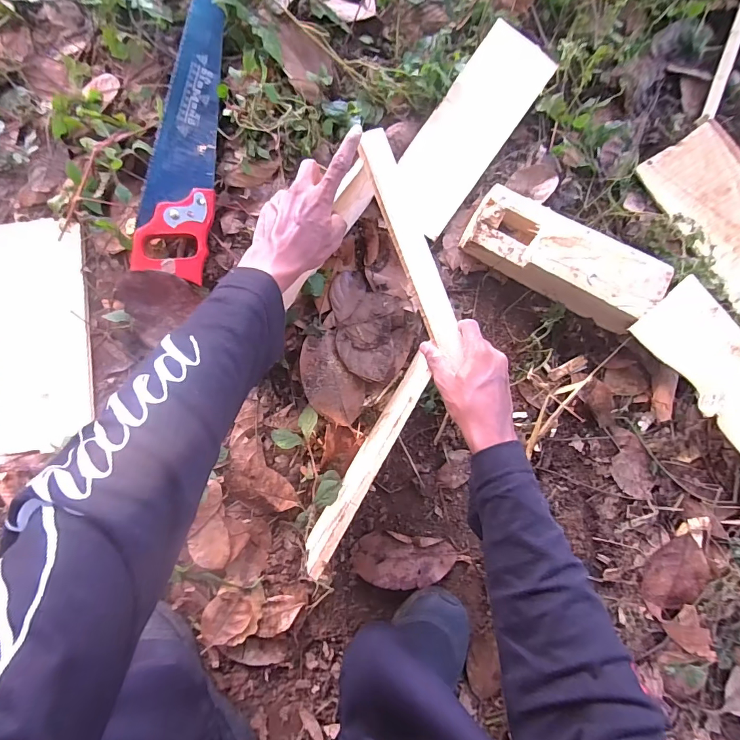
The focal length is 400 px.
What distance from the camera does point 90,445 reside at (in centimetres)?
24.3

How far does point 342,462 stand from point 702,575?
513mm

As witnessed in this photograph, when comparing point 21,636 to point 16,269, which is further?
point 16,269

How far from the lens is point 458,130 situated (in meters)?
0.580

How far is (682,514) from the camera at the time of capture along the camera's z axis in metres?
0.563

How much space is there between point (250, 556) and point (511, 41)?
2.672 ft

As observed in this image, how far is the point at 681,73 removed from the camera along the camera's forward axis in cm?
62.8

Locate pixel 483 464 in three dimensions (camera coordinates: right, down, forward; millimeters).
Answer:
(107, 89, 379)

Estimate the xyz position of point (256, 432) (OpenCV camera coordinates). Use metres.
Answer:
(-0.157, 0.086, 0.552)

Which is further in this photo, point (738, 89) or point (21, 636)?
point (738, 89)

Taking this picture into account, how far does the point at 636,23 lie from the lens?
1.916 feet

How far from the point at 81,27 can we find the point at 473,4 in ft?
1.919

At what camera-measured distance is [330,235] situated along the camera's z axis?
1.421ft

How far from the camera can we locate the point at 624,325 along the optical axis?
538mm

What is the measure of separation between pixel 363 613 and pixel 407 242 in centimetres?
48.9

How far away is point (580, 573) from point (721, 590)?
1.217 ft

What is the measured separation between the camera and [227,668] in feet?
1.712

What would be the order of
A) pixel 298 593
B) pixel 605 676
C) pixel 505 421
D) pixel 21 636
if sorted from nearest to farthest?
pixel 21 636, pixel 605 676, pixel 505 421, pixel 298 593

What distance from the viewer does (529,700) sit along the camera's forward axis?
1.032 feet

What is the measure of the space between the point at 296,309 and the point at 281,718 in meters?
0.547

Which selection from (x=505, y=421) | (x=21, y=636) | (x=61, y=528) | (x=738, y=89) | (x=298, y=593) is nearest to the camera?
(x=21, y=636)

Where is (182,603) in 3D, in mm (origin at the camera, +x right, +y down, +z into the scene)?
(-242, 302, 517)

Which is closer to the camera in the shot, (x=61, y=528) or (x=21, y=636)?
(x=21, y=636)
